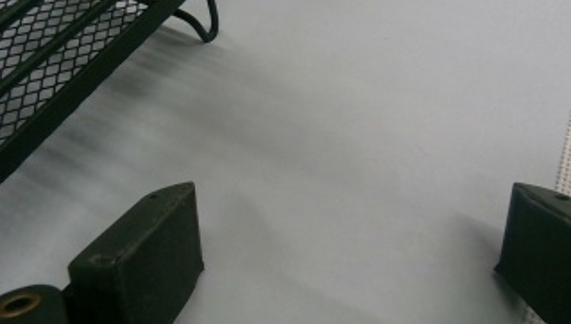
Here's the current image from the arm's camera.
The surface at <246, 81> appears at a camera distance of 0.135 meters.
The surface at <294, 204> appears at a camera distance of 0.110 meters.
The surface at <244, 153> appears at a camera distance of 0.120 meters.
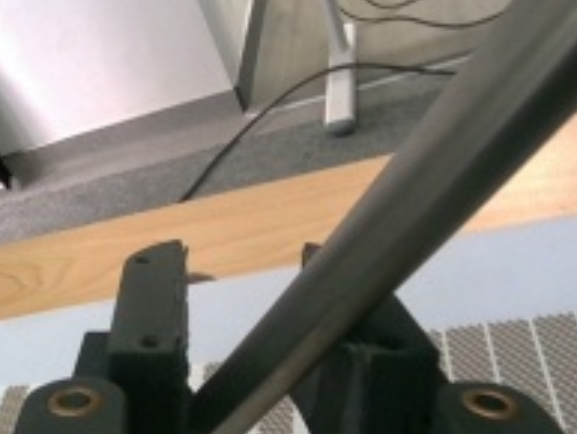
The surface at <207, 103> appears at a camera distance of 1.735 meters.
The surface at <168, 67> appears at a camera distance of 1.687 meters.
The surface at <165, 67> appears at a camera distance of 1.686 meters.
